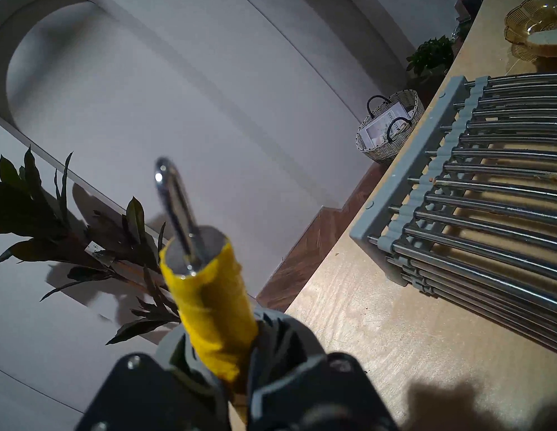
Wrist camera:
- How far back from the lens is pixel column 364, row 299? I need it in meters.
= 0.303
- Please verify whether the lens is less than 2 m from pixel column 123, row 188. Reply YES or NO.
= YES.
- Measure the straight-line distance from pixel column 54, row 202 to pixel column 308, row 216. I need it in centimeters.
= 147.4
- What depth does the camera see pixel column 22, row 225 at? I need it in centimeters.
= 81.1
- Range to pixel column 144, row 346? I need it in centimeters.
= 149.8
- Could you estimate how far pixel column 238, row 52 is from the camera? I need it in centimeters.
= 137.5
